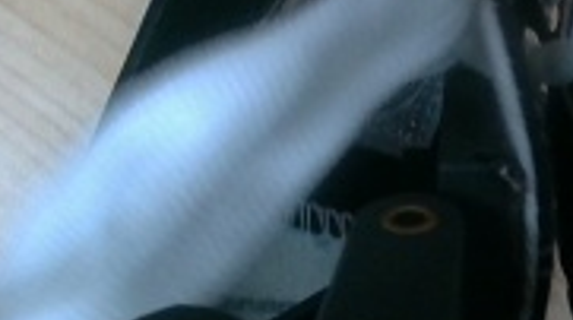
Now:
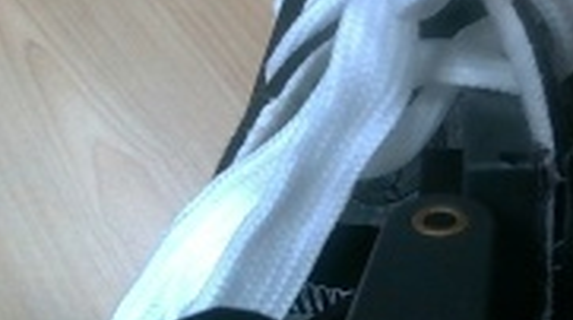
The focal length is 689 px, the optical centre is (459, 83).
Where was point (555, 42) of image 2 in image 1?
moved
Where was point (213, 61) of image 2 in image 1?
out of view
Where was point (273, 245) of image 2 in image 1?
moved
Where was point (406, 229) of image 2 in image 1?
on the gripper
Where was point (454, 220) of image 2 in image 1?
on the gripper
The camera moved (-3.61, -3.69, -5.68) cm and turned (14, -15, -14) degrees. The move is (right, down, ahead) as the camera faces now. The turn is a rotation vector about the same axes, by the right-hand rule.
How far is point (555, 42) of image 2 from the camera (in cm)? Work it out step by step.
In image 1: it moved, so can't triangulate
Depth ≈ 11.2 cm
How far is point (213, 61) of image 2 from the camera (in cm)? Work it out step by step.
In image 1: out of view, so can't triangulate
Depth ≈ 27.8 cm
